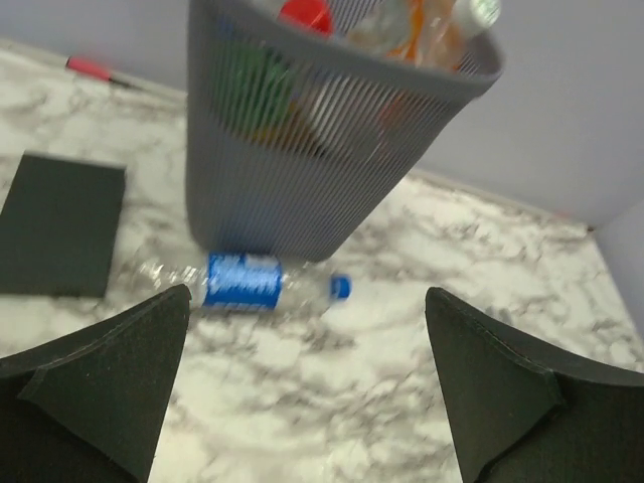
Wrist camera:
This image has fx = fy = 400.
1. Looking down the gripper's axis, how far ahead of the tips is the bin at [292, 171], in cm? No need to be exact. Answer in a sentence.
The approach-axis offset between the TCP and the bin at [292, 171] is 18 cm.
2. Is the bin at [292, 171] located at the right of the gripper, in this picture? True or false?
false
